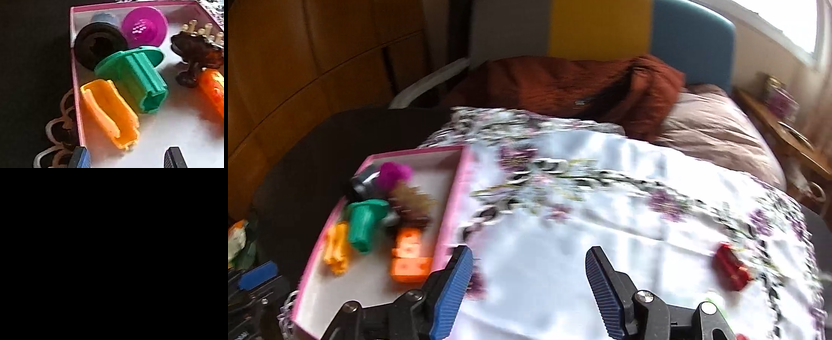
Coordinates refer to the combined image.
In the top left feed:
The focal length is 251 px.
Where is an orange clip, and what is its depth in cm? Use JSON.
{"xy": [110, 114], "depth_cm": 21.8}
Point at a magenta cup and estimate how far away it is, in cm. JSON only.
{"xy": [144, 26], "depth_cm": 30.0}
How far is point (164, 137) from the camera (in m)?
0.226
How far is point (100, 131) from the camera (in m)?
0.227
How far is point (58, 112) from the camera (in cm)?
24.5
